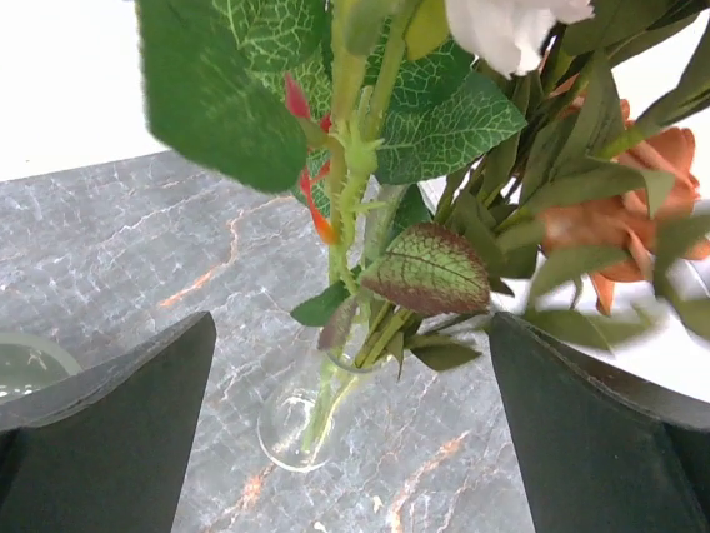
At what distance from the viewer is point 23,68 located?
1.291 ft

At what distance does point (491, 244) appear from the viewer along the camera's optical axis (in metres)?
0.125

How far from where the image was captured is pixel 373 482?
15.35 inches

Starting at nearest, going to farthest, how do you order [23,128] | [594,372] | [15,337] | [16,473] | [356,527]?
[16,473] < [594,372] < [15,337] < [356,527] < [23,128]

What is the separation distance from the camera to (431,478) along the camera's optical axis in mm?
402

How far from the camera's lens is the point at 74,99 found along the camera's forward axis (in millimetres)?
436

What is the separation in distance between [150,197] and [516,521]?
0.435 meters

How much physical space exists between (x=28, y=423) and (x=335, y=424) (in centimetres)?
35.1

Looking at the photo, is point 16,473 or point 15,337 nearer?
point 16,473

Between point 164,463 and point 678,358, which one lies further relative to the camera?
point 678,358

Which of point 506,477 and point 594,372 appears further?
point 506,477

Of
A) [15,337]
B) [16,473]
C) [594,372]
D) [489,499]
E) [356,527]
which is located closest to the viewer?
[16,473]

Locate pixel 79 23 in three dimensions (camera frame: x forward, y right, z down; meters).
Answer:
(0.384, -0.221, -0.195)

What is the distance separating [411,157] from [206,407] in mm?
327

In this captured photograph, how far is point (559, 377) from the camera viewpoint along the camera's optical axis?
0.100 metres

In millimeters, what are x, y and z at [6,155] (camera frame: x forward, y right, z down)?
(453, -326, -104)

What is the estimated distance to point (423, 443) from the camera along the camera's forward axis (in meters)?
0.414

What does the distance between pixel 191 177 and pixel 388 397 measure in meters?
0.288

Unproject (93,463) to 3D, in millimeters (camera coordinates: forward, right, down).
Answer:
(82, -44, 33)

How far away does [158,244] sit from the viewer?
44.7cm

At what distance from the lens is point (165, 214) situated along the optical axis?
0.464 m

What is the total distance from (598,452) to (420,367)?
36.9 cm
